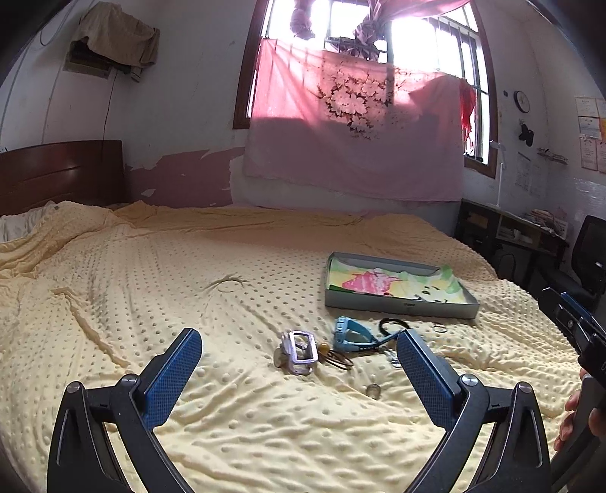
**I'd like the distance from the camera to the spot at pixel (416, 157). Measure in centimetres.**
Approx. 114.3 centimetres.

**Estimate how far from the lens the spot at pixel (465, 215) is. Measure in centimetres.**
Approx. 117.5 centimetres.

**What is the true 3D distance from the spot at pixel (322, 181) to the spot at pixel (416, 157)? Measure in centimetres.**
Approx. 59.1 centimetres.

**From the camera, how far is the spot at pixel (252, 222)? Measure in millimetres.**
Approx. 1157 millimetres.

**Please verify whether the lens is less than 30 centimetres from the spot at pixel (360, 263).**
No.

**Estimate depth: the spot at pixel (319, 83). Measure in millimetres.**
Approx. 1052 millimetres.

